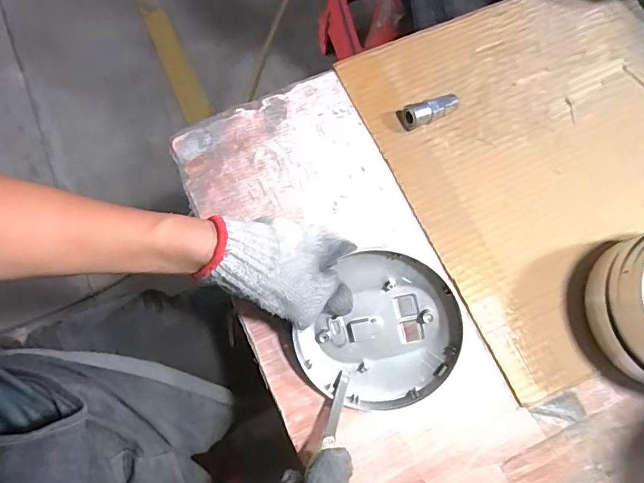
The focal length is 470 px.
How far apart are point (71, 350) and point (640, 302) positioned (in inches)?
20.19

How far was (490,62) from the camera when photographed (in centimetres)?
49.8

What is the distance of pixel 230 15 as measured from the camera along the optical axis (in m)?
1.222

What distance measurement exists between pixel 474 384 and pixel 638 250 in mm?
172

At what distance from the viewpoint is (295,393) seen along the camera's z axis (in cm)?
40.9

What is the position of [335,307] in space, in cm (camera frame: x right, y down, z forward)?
(1.0, 5.4, 38.9)

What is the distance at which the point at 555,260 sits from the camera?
0.449 metres

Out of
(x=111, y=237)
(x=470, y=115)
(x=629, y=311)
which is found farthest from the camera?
(x=470, y=115)

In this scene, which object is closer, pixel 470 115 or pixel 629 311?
pixel 629 311

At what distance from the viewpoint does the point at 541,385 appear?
417 millimetres

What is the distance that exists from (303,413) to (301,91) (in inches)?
12.31

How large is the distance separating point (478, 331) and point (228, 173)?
0.277 metres

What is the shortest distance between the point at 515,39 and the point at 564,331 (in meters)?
0.306

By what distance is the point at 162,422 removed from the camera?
0.481 metres

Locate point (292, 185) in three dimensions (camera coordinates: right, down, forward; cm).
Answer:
(-3.0, -5.5, 45.9)

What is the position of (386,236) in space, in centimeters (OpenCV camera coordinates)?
(5.9, -0.5, 44.1)

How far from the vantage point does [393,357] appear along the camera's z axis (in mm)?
407

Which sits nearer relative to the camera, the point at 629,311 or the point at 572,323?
the point at 629,311

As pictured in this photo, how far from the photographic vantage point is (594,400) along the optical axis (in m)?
0.420

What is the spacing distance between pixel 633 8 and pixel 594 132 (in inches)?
6.56

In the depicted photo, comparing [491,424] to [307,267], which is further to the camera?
[491,424]

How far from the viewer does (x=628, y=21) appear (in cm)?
52.2

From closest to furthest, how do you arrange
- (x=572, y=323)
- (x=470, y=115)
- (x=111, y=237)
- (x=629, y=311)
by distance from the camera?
(x=111, y=237), (x=629, y=311), (x=572, y=323), (x=470, y=115)
